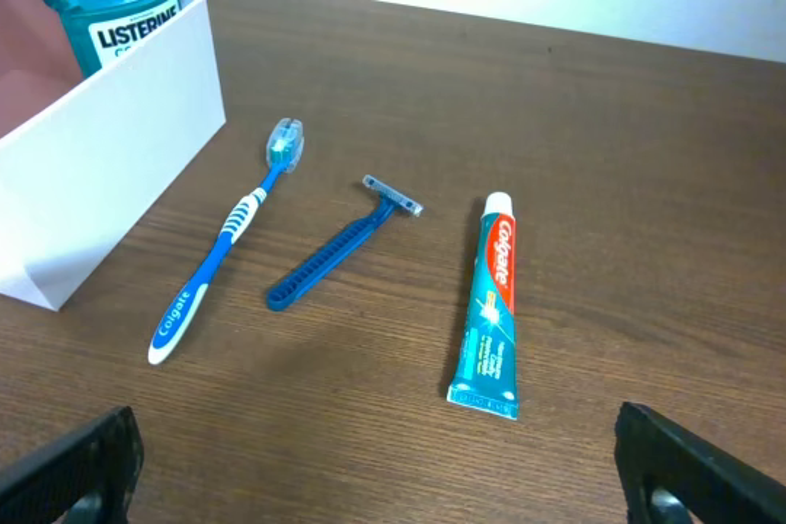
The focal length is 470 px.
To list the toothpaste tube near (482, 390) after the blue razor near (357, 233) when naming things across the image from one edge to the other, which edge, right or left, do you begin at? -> left
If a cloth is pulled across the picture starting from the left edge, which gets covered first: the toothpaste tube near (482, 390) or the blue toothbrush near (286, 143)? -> the blue toothbrush
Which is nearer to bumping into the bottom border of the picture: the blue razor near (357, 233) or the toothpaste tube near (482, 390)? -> the toothpaste tube
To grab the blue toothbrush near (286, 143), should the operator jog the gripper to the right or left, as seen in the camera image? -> left
